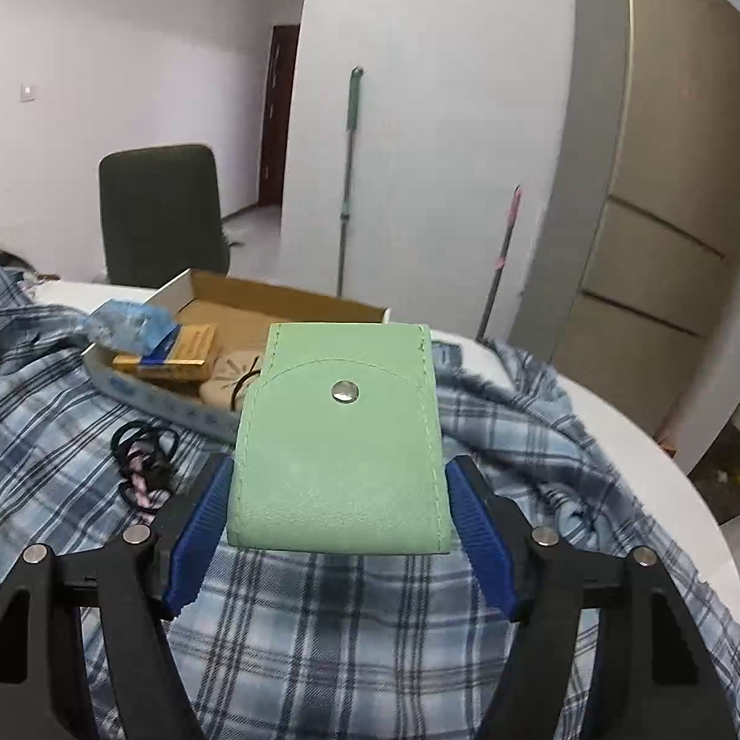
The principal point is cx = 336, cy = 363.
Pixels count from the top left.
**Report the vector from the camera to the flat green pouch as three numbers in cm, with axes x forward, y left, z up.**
12.4, -0.1, -2.5

